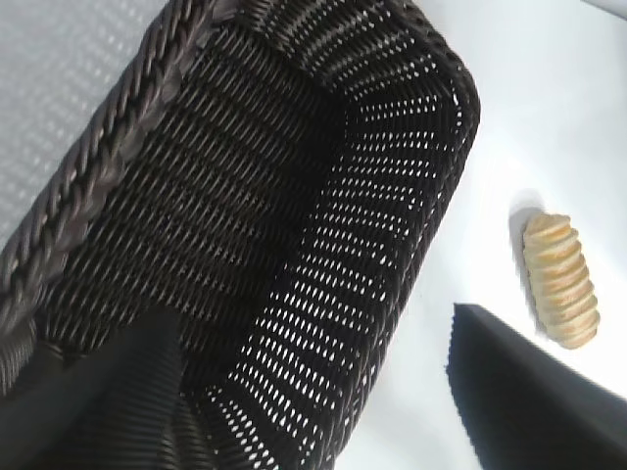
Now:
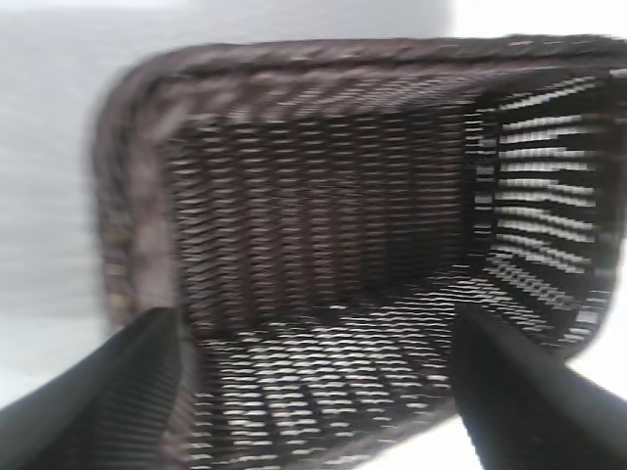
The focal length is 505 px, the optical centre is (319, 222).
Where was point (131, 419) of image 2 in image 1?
on the gripper
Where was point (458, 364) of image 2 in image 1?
on the gripper
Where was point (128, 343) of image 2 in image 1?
on the gripper
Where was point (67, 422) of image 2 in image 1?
on the gripper
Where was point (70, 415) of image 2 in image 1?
on the gripper
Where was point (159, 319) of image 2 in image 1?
on the gripper
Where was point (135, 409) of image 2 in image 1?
on the gripper
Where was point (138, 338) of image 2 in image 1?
on the gripper
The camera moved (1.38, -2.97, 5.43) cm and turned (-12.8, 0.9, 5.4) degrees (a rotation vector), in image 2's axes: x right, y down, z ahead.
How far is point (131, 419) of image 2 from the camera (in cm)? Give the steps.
Match in image 1: it moves with the camera, so can't triangulate
Depth ≈ 8.9 cm
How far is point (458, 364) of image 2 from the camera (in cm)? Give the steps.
Match in image 1: it moves with the camera, so can't triangulate
Depth ≈ 12.1 cm
